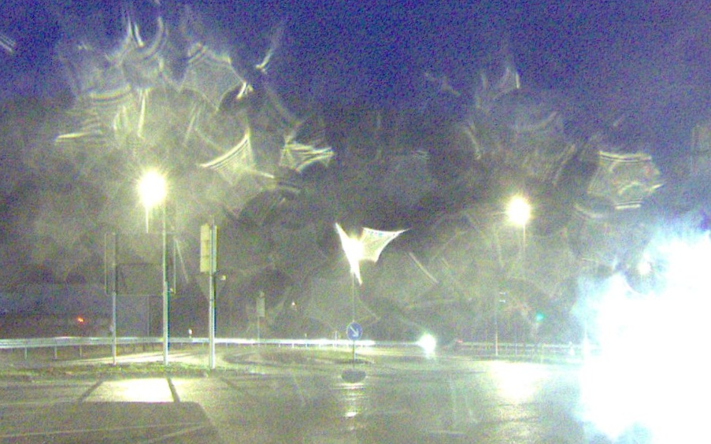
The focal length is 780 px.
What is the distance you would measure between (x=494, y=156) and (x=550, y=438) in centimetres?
2735

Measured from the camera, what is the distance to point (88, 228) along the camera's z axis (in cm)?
1892

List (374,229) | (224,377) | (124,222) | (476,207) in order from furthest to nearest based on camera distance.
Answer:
(476,207)
(374,229)
(124,222)
(224,377)

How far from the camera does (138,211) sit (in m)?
19.0

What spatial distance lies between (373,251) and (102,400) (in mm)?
15055

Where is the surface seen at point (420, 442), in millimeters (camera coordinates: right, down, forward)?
(694, 2309, 8417)

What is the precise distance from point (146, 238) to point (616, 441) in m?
13.2

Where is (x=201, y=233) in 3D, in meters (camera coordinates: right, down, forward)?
(-3.81, 0.25, 18.85)

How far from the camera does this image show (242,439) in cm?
822

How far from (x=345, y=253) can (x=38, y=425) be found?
17.4m

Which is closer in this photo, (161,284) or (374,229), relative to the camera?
(161,284)

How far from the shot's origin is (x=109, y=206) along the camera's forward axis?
18.9 meters

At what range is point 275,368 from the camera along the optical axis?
1765cm

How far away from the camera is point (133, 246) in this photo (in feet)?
62.5

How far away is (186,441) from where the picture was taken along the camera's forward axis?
811 centimetres

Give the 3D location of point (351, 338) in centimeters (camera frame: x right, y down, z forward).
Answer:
(-16, 363, 2532)

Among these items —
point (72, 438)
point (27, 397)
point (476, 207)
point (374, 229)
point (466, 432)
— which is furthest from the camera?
point (476, 207)

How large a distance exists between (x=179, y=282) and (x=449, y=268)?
19.1 meters

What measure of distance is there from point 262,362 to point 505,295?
701 inches

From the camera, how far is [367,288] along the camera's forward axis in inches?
1004

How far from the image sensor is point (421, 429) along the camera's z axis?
373 inches

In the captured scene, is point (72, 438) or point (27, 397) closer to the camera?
point (72, 438)
